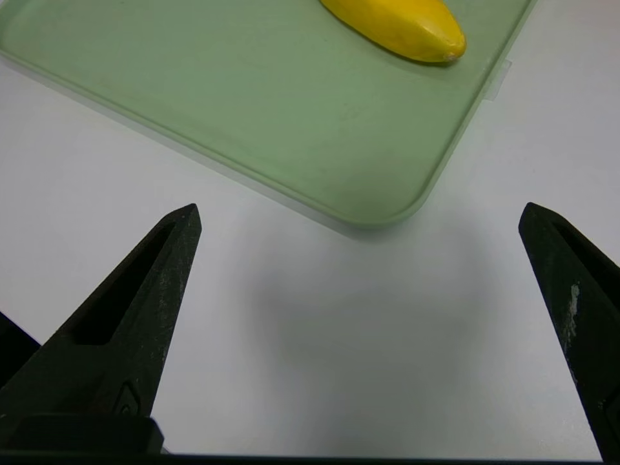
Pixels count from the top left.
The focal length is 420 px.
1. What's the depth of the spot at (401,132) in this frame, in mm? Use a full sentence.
The range from the camera to the spot at (401,132) is 242mm.
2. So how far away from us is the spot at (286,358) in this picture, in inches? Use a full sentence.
In camera coordinates, the spot at (286,358) has a depth of 8.4in.
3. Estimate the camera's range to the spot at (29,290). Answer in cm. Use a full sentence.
Measured from the camera, the spot at (29,290) is 26.1cm away.
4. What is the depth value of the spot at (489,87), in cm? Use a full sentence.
Relative to the camera, the spot at (489,87) sits at a depth of 24.3cm.
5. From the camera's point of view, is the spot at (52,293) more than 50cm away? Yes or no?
no
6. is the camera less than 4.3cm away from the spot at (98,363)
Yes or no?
no
